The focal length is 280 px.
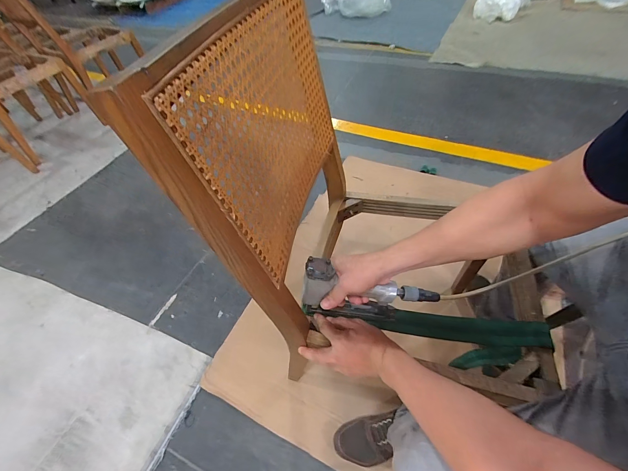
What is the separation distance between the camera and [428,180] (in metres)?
1.367

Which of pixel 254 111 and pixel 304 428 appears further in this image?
pixel 304 428

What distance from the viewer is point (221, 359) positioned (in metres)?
0.915

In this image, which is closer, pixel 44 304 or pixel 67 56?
pixel 44 304

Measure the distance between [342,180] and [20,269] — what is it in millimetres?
1488

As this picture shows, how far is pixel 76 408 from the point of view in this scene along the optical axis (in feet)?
2.876

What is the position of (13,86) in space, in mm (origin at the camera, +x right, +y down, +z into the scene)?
(-1631, -812, 1516)

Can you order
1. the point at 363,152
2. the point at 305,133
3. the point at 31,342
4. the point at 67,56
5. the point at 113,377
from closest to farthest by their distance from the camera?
the point at 305,133 → the point at 113,377 → the point at 31,342 → the point at 363,152 → the point at 67,56

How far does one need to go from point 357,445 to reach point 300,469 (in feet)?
0.567

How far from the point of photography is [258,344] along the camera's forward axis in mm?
929

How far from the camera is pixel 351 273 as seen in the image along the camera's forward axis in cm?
46.1

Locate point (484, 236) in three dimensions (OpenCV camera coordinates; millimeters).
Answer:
(240, 2, 393)

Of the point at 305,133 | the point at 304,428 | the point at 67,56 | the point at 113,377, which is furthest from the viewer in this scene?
the point at 67,56

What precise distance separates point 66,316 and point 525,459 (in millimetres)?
1409

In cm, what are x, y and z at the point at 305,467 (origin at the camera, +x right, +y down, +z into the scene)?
(-2.2, 62.3, 75.1)

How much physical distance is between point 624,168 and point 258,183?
1.277ft

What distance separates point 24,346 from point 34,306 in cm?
16.7

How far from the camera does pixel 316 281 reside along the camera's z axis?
47.5 cm

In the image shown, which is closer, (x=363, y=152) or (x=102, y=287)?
(x=102, y=287)

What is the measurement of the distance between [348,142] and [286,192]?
1332 millimetres

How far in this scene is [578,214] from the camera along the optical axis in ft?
1.031

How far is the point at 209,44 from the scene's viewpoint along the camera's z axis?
11.02 inches

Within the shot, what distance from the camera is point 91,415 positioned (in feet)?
2.827
